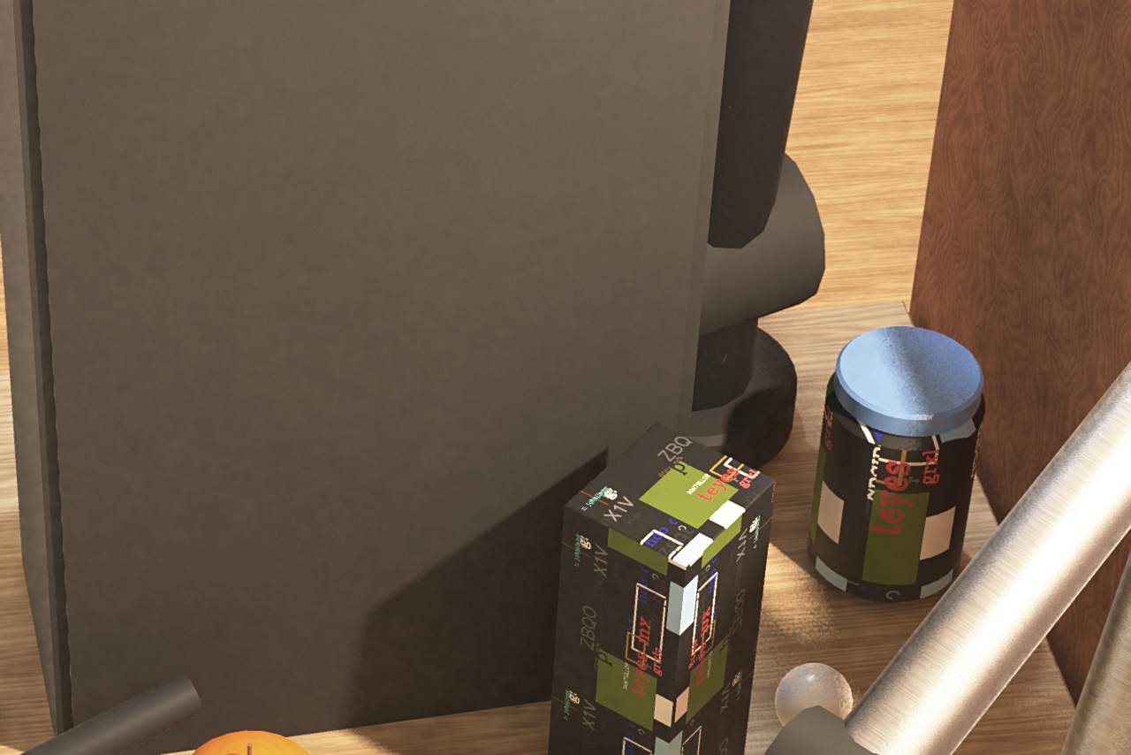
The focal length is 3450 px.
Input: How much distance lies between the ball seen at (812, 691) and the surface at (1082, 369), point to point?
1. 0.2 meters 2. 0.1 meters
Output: 1
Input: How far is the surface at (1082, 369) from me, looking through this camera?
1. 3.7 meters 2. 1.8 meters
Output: 2
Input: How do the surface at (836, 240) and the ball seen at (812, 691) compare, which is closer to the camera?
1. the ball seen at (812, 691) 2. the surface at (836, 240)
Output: 1
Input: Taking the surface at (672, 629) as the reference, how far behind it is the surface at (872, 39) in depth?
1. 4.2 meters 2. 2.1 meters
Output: 2
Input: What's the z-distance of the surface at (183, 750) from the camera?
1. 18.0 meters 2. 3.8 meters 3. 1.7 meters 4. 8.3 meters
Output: 3
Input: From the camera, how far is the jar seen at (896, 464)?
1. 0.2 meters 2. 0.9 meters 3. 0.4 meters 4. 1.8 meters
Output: 4
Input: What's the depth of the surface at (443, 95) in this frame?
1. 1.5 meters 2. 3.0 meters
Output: 1
